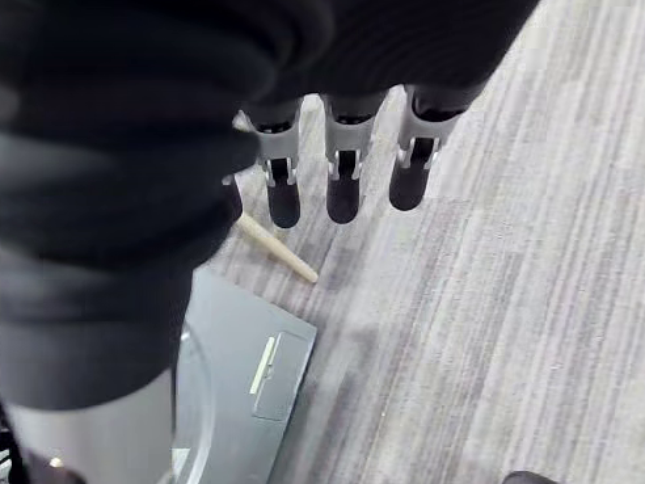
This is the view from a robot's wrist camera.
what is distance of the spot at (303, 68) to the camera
about 79 mm
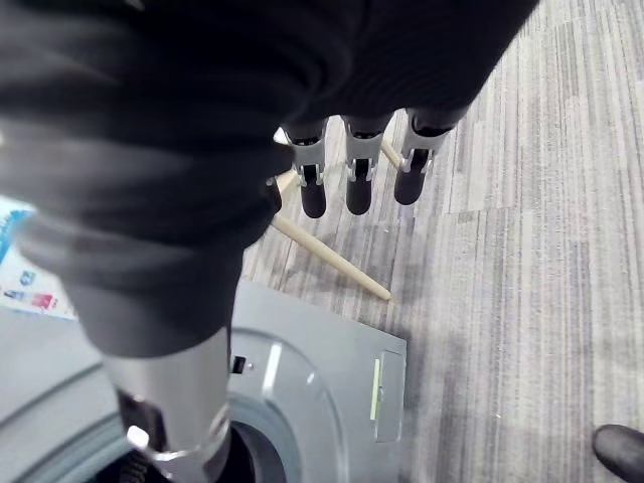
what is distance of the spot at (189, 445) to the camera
about 75 mm
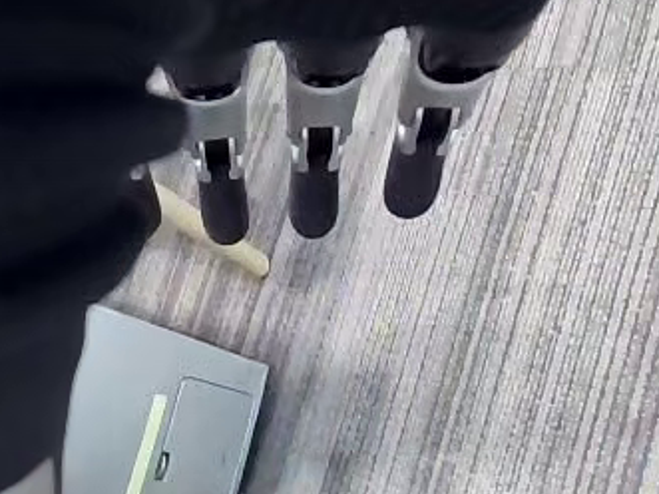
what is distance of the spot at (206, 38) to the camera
about 74 mm
